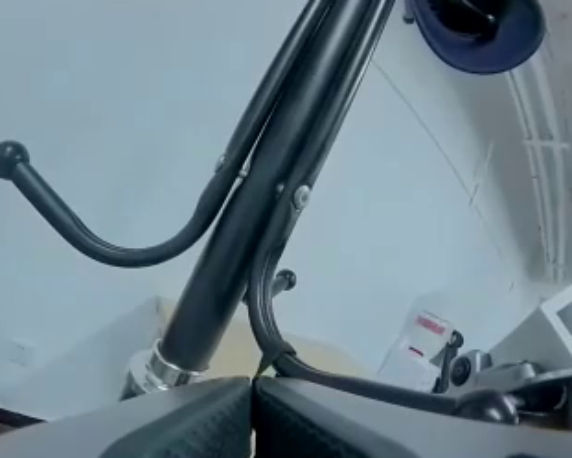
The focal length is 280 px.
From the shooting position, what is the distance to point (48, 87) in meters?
0.648

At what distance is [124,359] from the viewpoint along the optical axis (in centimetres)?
91.5

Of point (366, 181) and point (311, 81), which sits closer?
point (311, 81)

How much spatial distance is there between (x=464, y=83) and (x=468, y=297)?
1856 mm

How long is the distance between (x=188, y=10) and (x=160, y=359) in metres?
1.153

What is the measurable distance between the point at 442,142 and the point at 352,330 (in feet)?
4.508

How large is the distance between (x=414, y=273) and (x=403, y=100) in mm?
1098

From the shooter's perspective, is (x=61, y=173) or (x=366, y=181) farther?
(x=366, y=181)

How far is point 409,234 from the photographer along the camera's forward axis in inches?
67.22

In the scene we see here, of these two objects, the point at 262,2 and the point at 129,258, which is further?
the point at 262,2

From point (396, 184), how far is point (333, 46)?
1546mm

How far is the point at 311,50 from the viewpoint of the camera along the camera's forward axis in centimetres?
14.8

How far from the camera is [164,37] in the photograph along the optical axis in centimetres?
81.4

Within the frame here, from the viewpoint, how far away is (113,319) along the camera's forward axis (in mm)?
875

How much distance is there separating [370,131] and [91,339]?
1.576 meters

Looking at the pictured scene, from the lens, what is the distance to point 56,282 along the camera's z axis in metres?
0.754

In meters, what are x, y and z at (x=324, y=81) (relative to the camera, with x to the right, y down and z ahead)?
(0.023, -0.082, 0.147)

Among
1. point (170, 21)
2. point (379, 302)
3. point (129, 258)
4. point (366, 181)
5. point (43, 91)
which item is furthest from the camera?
point (379, 302)

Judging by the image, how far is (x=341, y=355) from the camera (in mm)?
1499

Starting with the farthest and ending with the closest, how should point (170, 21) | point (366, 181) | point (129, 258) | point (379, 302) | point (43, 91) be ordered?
point (379, 302) → point (366, 181) → point (170, 21) → point (43, 91) → point (129, 258)

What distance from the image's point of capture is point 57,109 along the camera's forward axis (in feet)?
2.226

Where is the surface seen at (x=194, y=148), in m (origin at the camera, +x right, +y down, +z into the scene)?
(-0.322, -0.292, 0.938)

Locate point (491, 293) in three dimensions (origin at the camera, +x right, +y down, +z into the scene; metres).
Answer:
(2.336, 0.691, 2.774)
